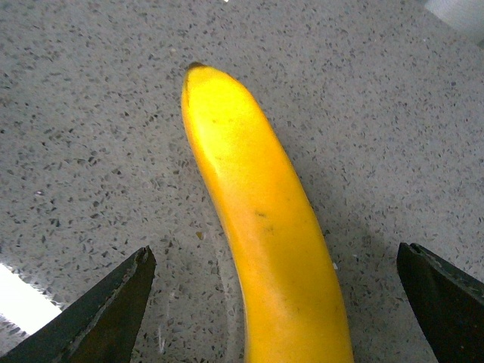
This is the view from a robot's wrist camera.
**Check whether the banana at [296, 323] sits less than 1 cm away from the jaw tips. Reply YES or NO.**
NO

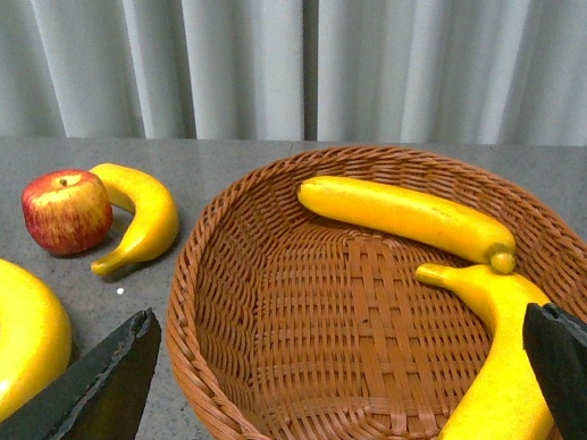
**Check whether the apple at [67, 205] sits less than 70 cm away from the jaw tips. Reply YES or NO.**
YES

